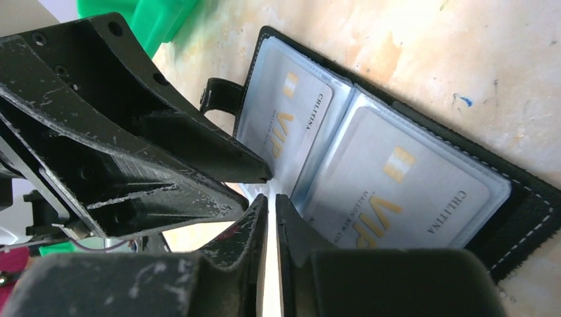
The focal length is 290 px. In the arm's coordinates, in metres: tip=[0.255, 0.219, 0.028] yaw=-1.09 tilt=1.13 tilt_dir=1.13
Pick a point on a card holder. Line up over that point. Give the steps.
Card holder: pixel (524, 222)
Spot straight below the gripper: (273, 199)
Offset right in the picture ≈ 0.099 m
Offset up in the picture ≈ 0.008 m, ignoring height (the point only appears below the landing spot because of the viewpoint)
Picture right, in the arm's axes = (cos(yaw), sin(yaw)) = (cos(-1.09), sin(-1.09)) = (0.462, -0.887)
Picture up, in the arm's axes = (-sin(yaw), cos(yaw)) = (0.887, 0.462)
Move = offset right · picture right + offset up · picture up = 0.099 · (0.462, -0.887) + 0.008 · (0.887, 0.462) = (0.053, -0.084) m
Goal = tip + move = (0.255, 0.219) + (0.053, -0.084) = (0.308, 0.135) m
Length of the move = √(0.053² + (-0.084)²) = 0.099 m
Already lined up (within 0.02 m)? 0.099 ≥ 0.02, so no
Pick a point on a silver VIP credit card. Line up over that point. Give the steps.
Silver VIP credit card: pixel (402, 194)
Spot straight below the gripper: (273, 199)
Offset right in the picture ≈ 0.065 m
Offset up in the picture ≈ 0.011 m
Picture right, in the arm's axes = (cos(yaw), sin(yaw)) = (cos(-1.09), sin(-1.09)) = (0.462, -0.887)
Picture up, in the arm's axes = (-sin(yaw), cos(yaw)) = (0.887, 0.462)
Move = offset right · picture right + offset up · picture up = 0.065 · (0.462, -0.887) + 0.011 · (0.887, 0.462) = (0.040, -0.053) m
Goal = tip + move = (0.255, 0.219) + (0.040, -0.053) = (0.295, 0.166) m
Length of the move = √(0.040² + (-0.053)²) = 0.066 m
Already lined up (within 0.02 m)? 0.066 ≥ 0.02, so no
